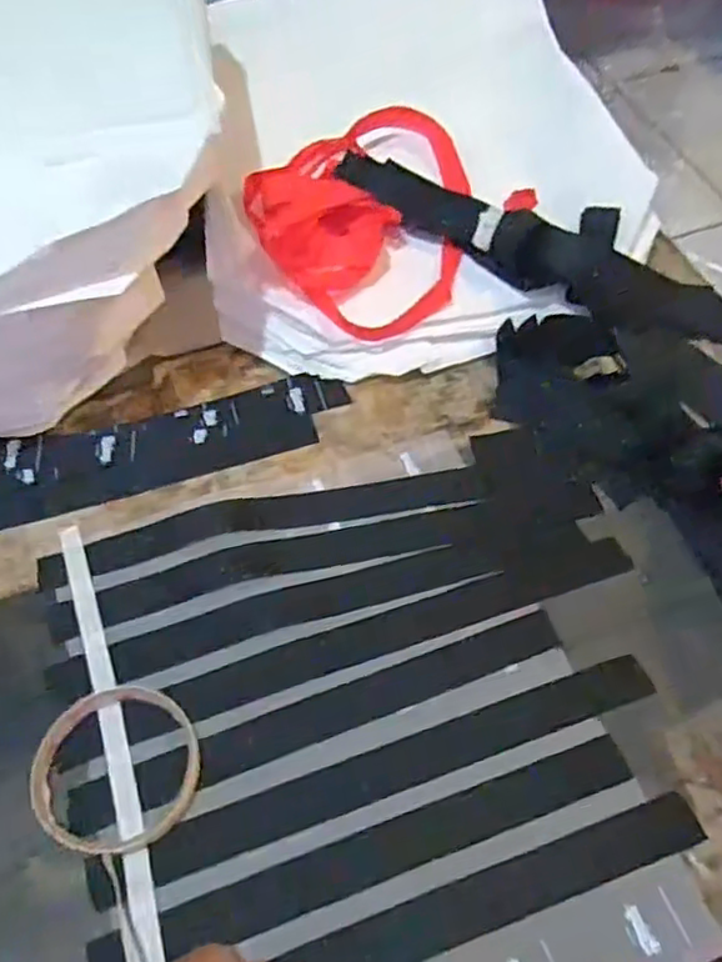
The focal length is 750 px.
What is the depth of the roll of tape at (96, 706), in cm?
39.4
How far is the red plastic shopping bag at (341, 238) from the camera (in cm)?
58.3
